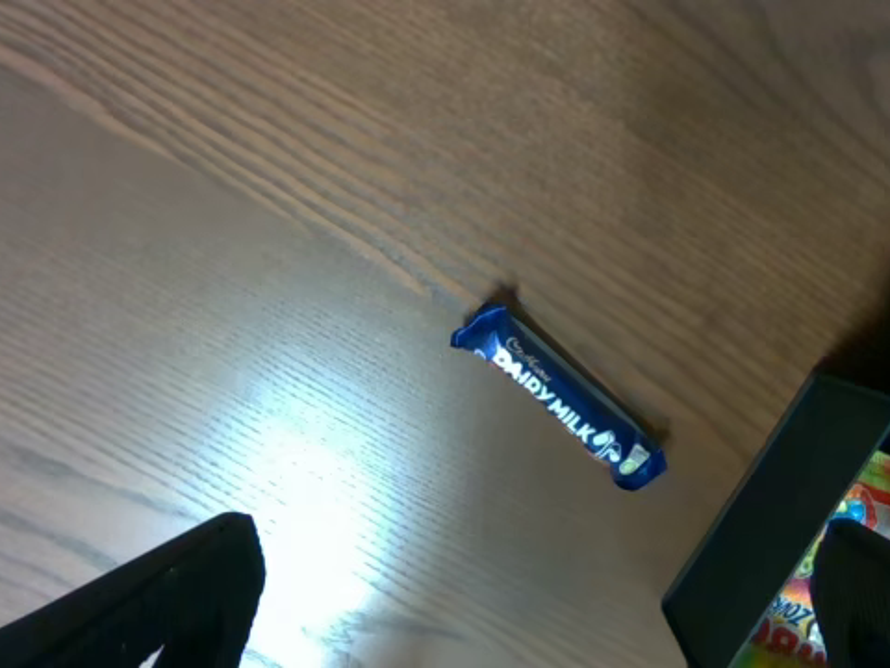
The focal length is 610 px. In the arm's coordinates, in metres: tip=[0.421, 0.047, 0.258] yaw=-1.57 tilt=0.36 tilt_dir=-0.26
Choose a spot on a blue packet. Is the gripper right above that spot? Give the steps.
Blue packet: pixel (497, 336)
Where the gripper would land: (488, 349)
Gap right in the picture ≈ 0.004 m
Gap up in the picture ≈ 0.007 m
Picture right, in the arm's axes = (cos(yaw), sin(yaw)) = (cos(-1.57), sin(-1.57)) = (0.001, -1.000)
Picture up, in the arm's axes = (-sin(yaw), cos(yaw)) = (1.000, 0.001)
Move = gap right × picture right + gap up × picture up = 0.004 × (0.001, -1.000) + 0.007 × (1.000, 0.001) = (0.007, -0.004) m
New position = tip + move = (0.421, 0.047) + (0.007, -0.004) = (0.428, 0.043) m
Length of the move = √(0.007² + (-0.004)²) = 0.008 m
Lined up (within 0.02 m)? 0.008 < 0.02, so yes
